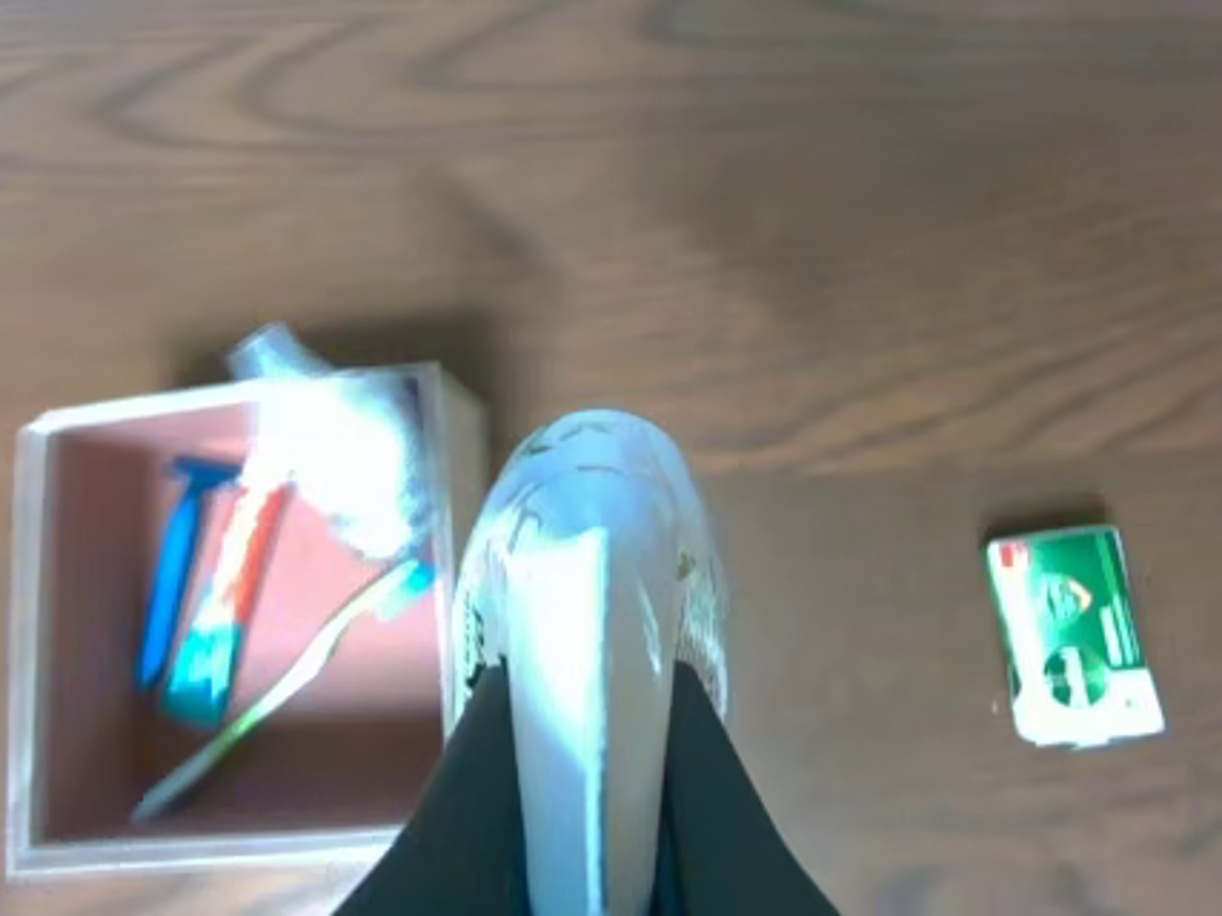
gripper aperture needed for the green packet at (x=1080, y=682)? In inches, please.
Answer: 2.0
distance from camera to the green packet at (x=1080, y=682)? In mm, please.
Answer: 396
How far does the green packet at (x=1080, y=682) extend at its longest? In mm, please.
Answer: 91
